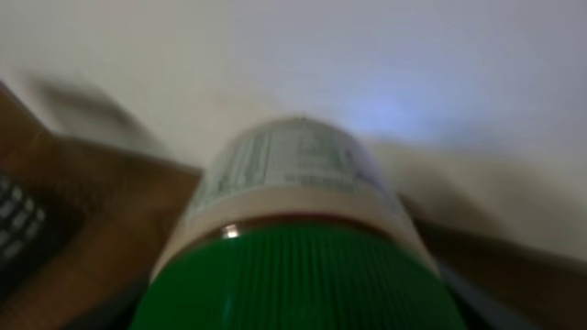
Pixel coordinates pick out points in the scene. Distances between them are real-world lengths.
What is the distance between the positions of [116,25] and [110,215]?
282 millimetres

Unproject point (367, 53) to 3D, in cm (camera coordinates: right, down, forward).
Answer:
(6.2, -8.9, 24.0)

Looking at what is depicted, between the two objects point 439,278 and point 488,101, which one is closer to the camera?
point 439,278

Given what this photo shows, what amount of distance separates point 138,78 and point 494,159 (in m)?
0.435

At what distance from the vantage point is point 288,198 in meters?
0.064

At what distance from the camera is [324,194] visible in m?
0.066

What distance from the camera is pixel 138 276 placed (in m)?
0.378

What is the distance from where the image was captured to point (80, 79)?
48.8cm

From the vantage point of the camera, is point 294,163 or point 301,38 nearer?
point 294,163

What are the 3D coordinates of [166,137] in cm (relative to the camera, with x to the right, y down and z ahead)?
(-20.8, -4.5, 49.8)

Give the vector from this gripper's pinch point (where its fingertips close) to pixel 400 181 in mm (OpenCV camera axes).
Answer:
(122, -16, 236)

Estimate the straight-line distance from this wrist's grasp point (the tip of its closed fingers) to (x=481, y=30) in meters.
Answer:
0.200

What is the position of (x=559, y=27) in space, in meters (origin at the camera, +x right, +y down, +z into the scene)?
(0.159, -0.081, 0.175)

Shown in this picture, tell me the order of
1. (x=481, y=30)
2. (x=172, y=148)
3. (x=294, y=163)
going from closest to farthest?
(x=294, y=163) < (x=481, y=30) < (x=172, y=148)

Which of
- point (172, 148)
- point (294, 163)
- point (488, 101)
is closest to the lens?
point (294, 163)

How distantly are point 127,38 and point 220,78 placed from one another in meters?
0.134

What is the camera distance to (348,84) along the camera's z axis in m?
0.269

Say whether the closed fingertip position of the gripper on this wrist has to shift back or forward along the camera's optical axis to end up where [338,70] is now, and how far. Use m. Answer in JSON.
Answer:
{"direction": "forward", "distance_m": 0.167}

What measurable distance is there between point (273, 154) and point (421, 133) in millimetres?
230

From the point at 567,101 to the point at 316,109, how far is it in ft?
0.639

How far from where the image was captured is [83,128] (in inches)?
25.13

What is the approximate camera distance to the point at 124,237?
427mm

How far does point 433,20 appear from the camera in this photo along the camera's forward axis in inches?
7.93

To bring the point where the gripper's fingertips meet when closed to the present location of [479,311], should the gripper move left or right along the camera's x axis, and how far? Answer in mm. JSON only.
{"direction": "right", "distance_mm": 39}

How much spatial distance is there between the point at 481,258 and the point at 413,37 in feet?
0.768

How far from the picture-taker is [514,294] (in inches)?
10.80

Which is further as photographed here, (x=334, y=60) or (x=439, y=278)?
(x=334, y=60)
